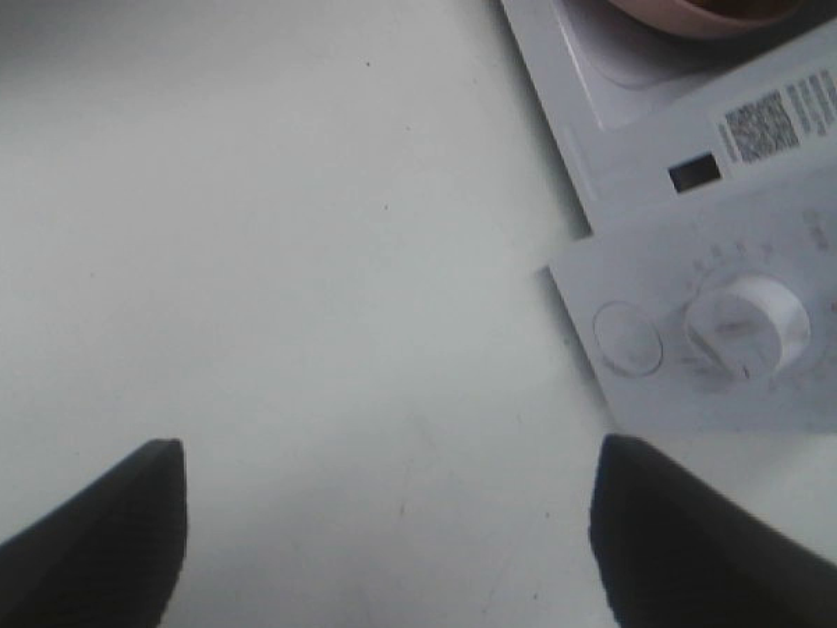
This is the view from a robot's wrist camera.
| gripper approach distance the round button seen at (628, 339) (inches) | 7.1 |
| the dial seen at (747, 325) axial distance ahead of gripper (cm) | 11.9 |
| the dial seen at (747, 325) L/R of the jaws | right |
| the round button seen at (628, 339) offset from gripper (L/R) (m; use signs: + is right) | 0.109 |
